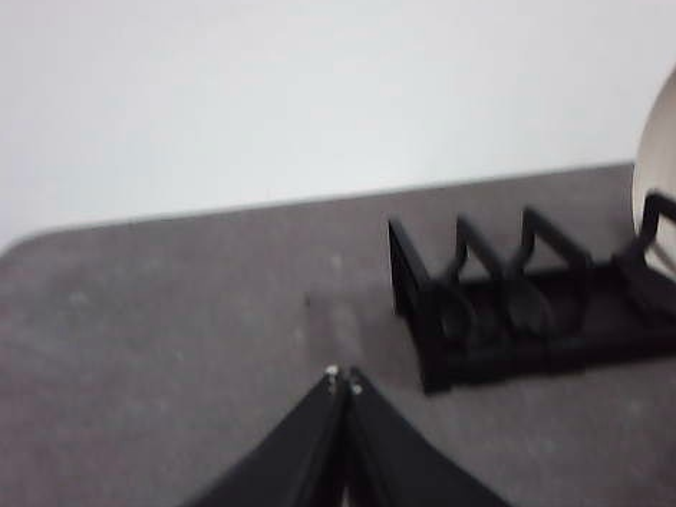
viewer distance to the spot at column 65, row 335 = 53.7 cm
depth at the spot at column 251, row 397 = 43.0 cm
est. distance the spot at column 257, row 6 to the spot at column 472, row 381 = 49.7 cm
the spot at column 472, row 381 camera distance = 41.6 cm
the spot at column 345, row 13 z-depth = 73.1 cm
